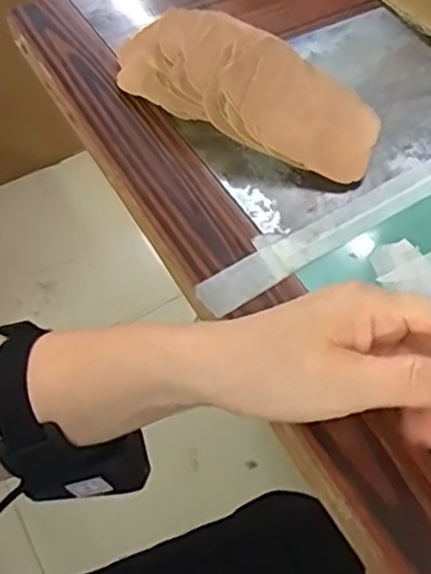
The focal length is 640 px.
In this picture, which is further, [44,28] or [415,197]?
[44,28]

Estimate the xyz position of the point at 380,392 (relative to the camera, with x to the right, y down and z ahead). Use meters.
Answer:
(0.071, 0.043, 0.289)

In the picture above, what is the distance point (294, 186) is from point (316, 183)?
0.015 meters

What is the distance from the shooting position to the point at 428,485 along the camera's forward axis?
0.325m

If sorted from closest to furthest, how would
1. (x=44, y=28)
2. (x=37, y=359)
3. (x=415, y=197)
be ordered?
(x=37, y=359) → (x=415, y=197) → (x=44, y=28)

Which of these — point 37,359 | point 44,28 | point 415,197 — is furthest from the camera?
point 44,28

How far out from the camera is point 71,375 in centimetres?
33.1

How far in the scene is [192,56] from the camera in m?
0.429

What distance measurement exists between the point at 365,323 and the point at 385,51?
12.00 inches

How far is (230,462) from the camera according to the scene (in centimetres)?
113.3

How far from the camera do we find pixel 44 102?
4.109 ft

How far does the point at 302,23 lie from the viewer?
0.517 meters

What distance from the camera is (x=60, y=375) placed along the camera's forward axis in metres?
0.332

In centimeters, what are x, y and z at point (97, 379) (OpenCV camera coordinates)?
(-5.8, 4.2, 32.8)

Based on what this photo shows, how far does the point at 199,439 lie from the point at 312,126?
0.772 m

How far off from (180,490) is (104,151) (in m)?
0.805

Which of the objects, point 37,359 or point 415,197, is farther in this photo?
point 415,197

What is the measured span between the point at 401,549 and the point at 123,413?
0.467ft

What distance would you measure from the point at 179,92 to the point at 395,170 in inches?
6.30

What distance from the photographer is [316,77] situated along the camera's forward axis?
17.85 inches

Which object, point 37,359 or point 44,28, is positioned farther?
point 44,28

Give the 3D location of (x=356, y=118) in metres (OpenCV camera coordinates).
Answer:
(0.101, -0.122, 0.447)

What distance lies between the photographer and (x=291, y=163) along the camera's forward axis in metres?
0.422
